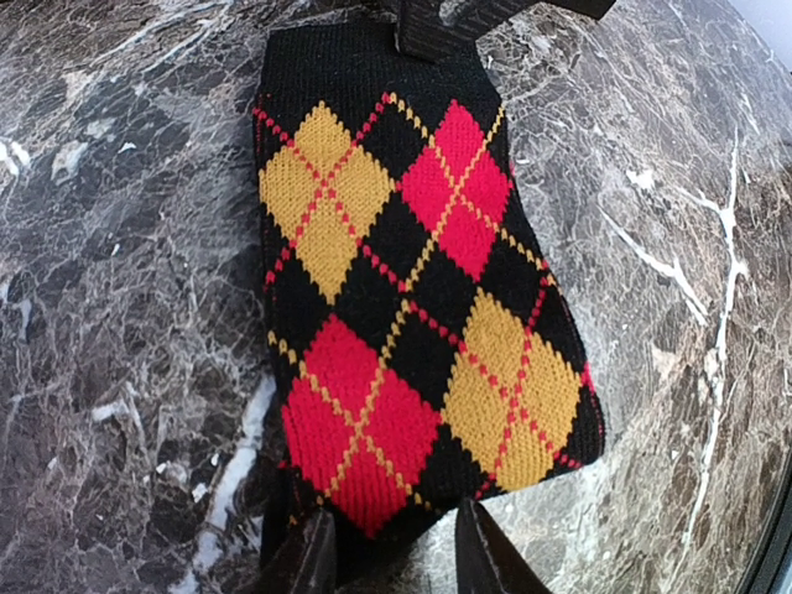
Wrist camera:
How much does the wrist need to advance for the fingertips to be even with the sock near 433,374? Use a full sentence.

In the pointing direction, the distance still to close between the jaws and the sock near 433,374 is 2.8 cm.

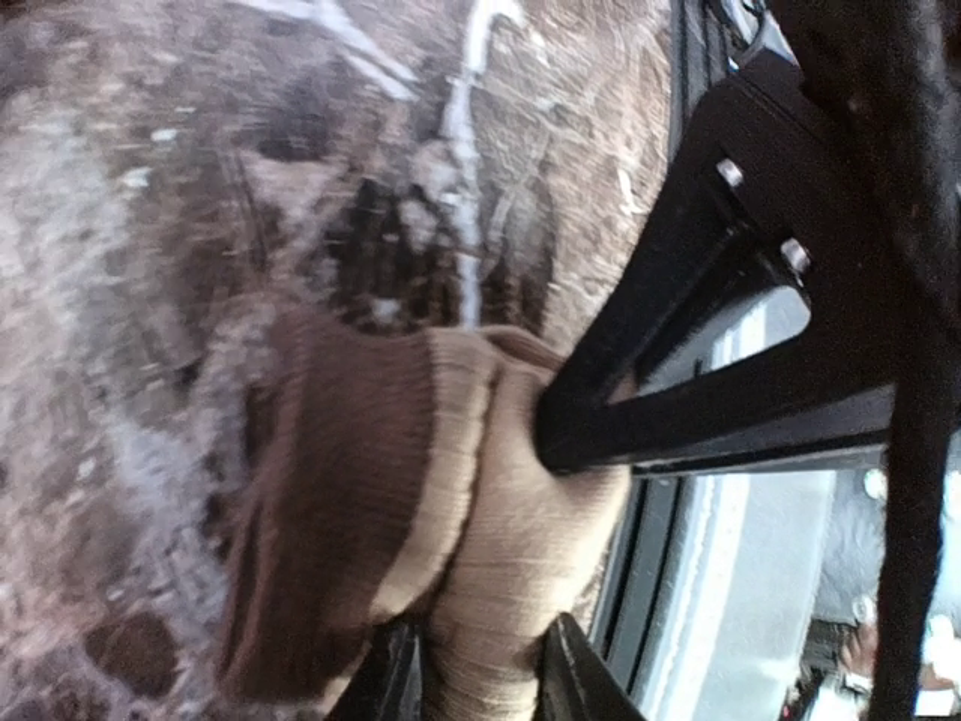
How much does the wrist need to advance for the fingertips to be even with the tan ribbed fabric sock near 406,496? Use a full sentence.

In the pointing direction, the distance still to close between the jaws and the tan ribbed fabric sock near 406,496 is 1.1 cm.

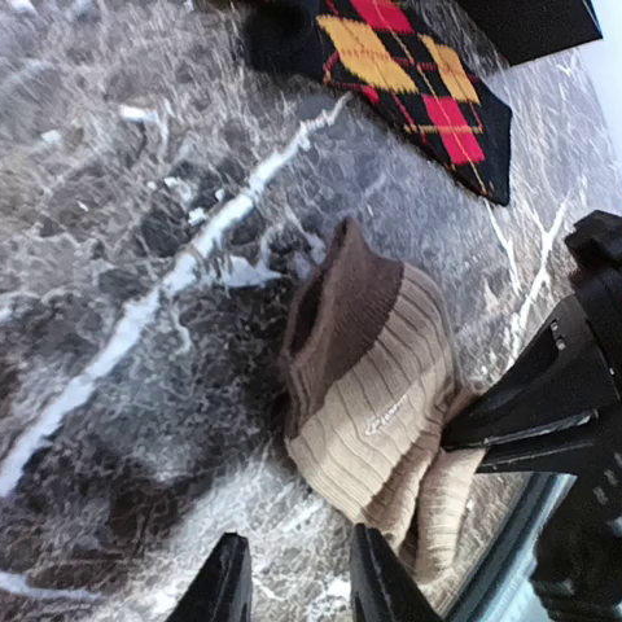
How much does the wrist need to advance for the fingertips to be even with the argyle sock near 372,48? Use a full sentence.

In the pointing direction, the distance still to close between the jaws and the argyle sock near 372,48 is 12.6 cm.

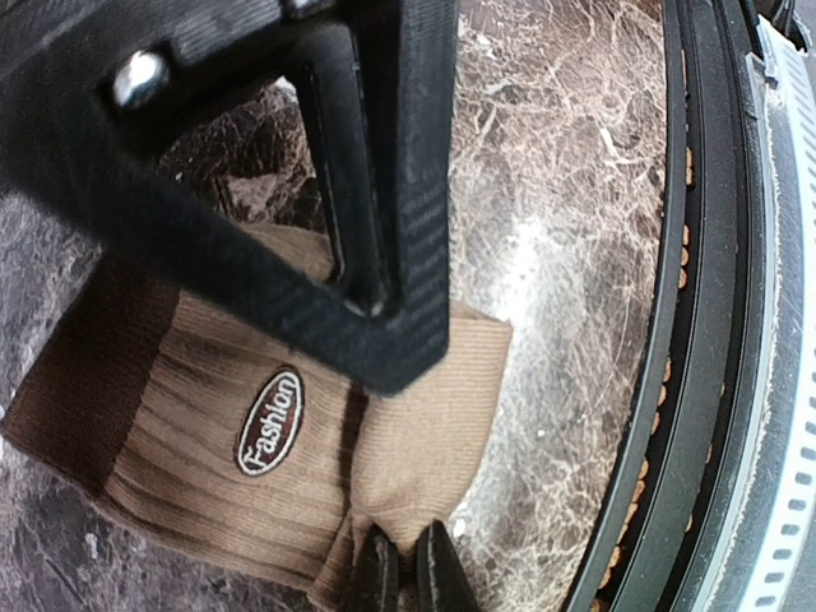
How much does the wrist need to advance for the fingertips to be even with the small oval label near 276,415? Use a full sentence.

In the pointing direction, the distance still to close between the jaws and the small oval label near 276,415 is 1.7 cm.

